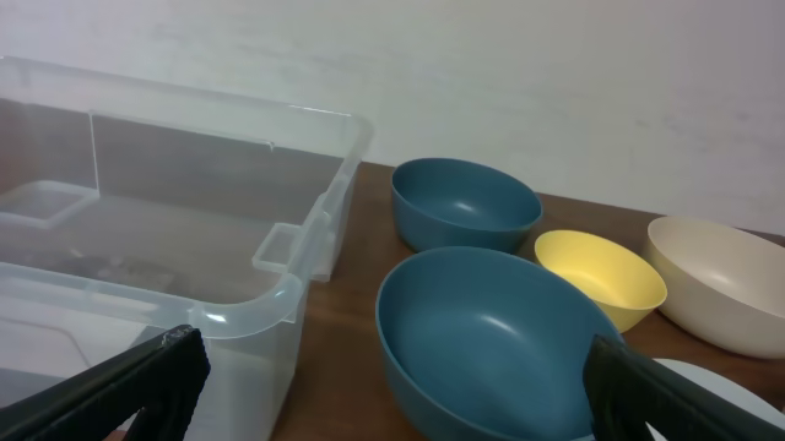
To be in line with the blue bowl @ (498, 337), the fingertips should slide four inches to the right.
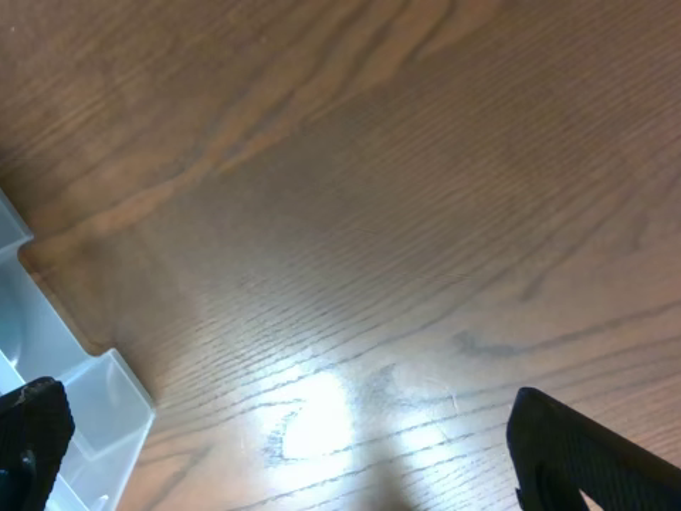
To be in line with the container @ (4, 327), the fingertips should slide eight inches to the left.
